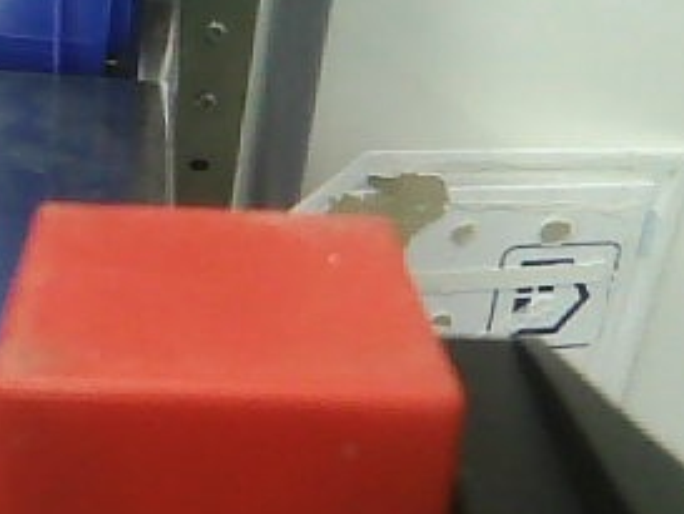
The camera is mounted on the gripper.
The socket plate at pixel x=527, y=259 and the red block at pixel x=224, y=462 are 89.3cm apart.
Checking the point at x=279, y=264 against the socket plate at pixel x=527, y=259, the one with less depth is the point at x=279, y=264.
In the depth comparison of the point at x=414, y=139 and the point at x=169, y=259, the closer one is the point at x=169, y=259.
The actual distance between the point at x=136, y=492 and the point at x=474, y=251 is close to 87.1cm.
The Euclidean distance from the point at x=279, y=264 to the point at x=179, y=402 measures 2.3cm.
